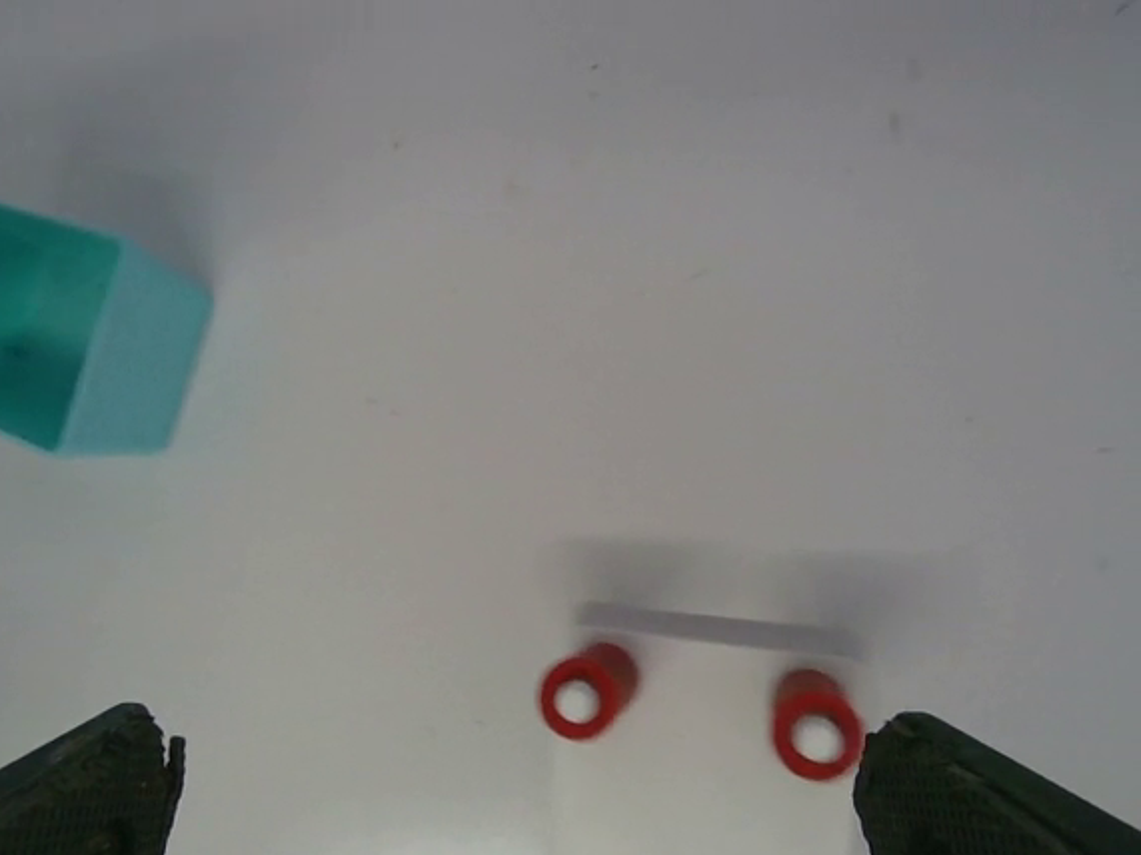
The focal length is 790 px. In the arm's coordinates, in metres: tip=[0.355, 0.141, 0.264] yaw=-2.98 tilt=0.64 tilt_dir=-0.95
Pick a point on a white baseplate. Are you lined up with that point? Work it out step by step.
White baseplate: pixel (694, 850)
Going straight down, the gripper lands at: (693, 620)
Gap right in the image ~ -0.001 m
Gap up in the image ~ -0.091 m
Image right, in the arm's axes = (cos(yaw), sin(yaw)) = (cos(-2.98), sin(-2.98)) = (-0.987, -0.161)
Image up, in the arm's axes = (-sin(yaw), cos(yaw)) = (0.161, -0.987)
Move = gap right * image right + gap up * image up = -0.001 * (-0.987, -0.161) + (-0.091) * (0.161, -0.987) = (-0.014, 0.090) m
New position = tip + move = (0.355, 0.141) + (-0.014, 0.090) = (0.341, 0.231) m
Distance to move = sqrt((-0.014)**2 + 0.090**2) = 0.091 m
Lined up (within 0.02 m)? 0.091 >= 0.02, so no
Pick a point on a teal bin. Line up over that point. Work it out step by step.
Teal bin: pixel (82, 400)
Going straight down, the gripper lands at: (693, 620)
Gap right in the image ~ -0.266 m
Gap up in the image ~ 0.101 m
Image right, in the arm's axes = (cos(yaw), sin(yaw)) = (cos(-2.98), sin(-2.98)) = (-0.987, -0.161)
Image up, in the arm's axes = (-sin(yaw), cos(yaw)) = (0.161, -0.987)
Move = gap right * image right + gap up * image up = -0.266 * (-0.987, -0.161) + 0.101 * (0.161, -0.987) = (0.279, -0.057) m
New position = tip + move = (0.355, 0.141) + (0.279, -0.057) = (0.634, 0.084) m
Distance to move = sqrt(0.279**2 + (-0.057)**2) = 0.285 m
Lined up to begin with (within 0.02 m)? 0.285 >= 0.02, so no
